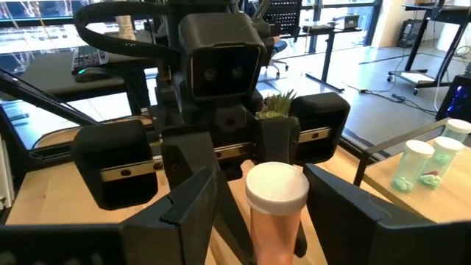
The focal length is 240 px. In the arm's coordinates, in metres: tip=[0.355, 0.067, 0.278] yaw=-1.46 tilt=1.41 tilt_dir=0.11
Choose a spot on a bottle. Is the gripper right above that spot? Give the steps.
Bottle: at (276, 193)
Going straight down, the gripper lands at: (263, 173)
Offset right in the picture ≈ 0.004 m
Offset up in the picture ≈ -0.015 m
Picture right, in the arm's axes = (cos(yaw), sin(yaw)) = (cos(-1.46), sin(-1.46)) = (0.111, -0.994)
Picture up, in the arm's axes = (-sin(yaw), cos(yaw)) = (0.994, 0.111)
Move = offset right · picture right + offset up · picture up = 0.004 · (0.111, -0.994) + (-0.015) · (0.994, 0.111) = (-0.014, -0.006) m
Goal = tip + move = (0.355, 0.067) + (-0.014, -0.006) = (0.341, 0.061) m
Distance to move = √((-0.014)² + (-0.006)²) = 0.015 m
Lined up (within 0.02 m)? 0.015 < 0.02, so yes
